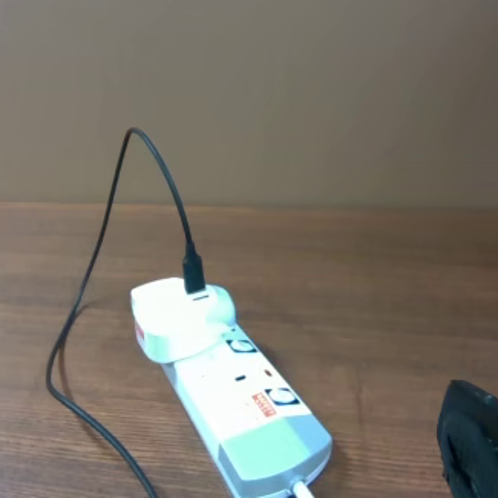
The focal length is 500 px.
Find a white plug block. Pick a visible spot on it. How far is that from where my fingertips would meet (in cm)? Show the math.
Where the fingertips would meet: at (199, 403), depth ≈ 9.5 cm
White plug block: at (183, 321), depth ≈ 33.6 cm
Ahead = object depth - fingertip depth = 33.6 - 9.5 = 24.1 cm
Right of the fingertips ≈ -1.2 cm
Down from the fingertips ≈ 3.3 cm
Distance = √(ahead² + right² + down²) = √(24.1² + (-1.2)² + 3.3²) = 24.4 cm
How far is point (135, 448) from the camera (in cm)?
31.0
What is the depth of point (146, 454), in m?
0.31
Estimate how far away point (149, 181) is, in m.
0.65
